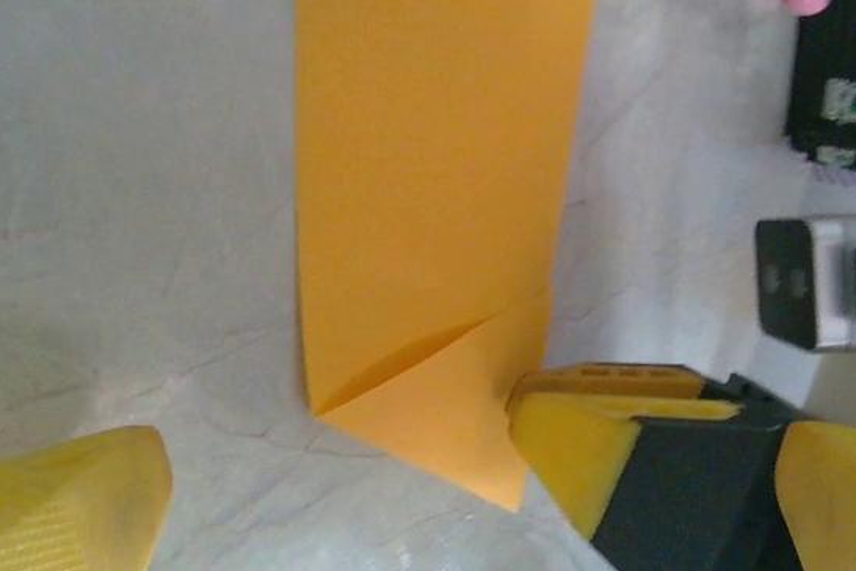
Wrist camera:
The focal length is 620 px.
**Question:** The small sticker sideways from the fingers: how far?
**Answer:** Right by 9.6 in

**Question:** How far in the gripper's pointing direction does the small sticker lie beyond the fingertips?
**Answer:** 12.7 in

